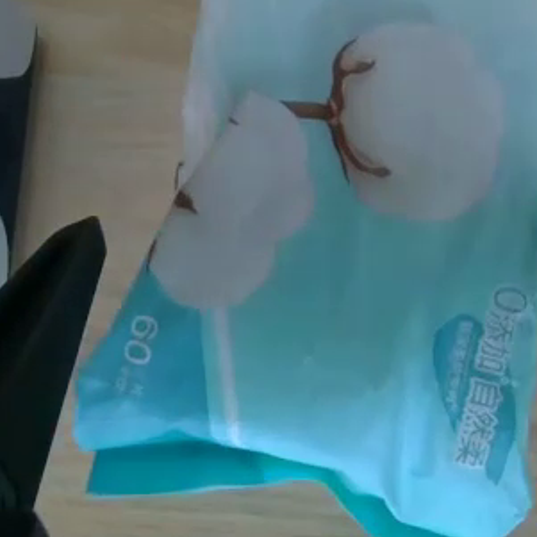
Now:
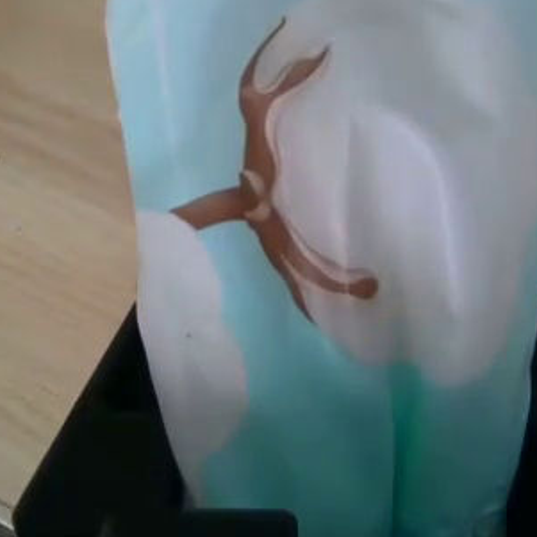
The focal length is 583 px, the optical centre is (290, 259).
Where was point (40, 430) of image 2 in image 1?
out of view
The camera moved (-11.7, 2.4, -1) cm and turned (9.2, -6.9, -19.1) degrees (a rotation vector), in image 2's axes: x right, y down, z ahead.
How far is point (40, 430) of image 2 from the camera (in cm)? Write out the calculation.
Match in image 1: out of view, so can't triangulate
Depth: about 17.2 cm
